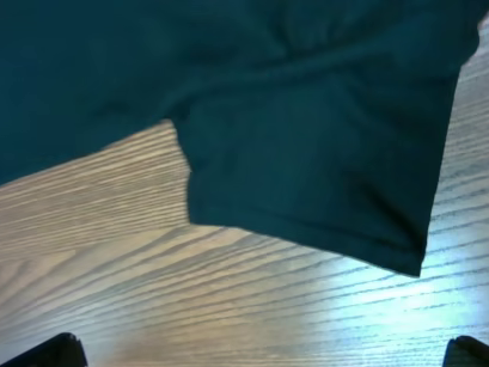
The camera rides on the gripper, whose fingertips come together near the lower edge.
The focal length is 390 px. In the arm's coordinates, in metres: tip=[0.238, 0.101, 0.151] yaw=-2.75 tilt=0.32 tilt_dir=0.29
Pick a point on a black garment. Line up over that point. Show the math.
Black garment: at (299, 85)
Where the gripper would land: (346, 175)
Gap right in the picture ≈ -0.031 m
Gap up in the picture ≈ 0.051 m
Picture right, in the arm's axes = (cos(yaw), sin(yaw)) = (cos(-2.75), sin(-2.75)) = (-0.924, -0.382)
Picture up, in the arm's axes = (-sin(yaw), cos(yaw)) = (0.382, -0.924)
Move = gap right · picture right + gap up · picture up = -0.031 · (-0.924, -0.382) + 0.051 · (0.382, -0.924) = (0.048, -0.035) m
New position = tip + move = (0.238, 0.101) + (0.048, -0.035) = (0.286, 0.066) m
Length of the move = √(0.048² + (-0.035)²) = 0.059 m
Lined up to begin with (within 0.02 m)? 0.059 ≥ 0.02, so no
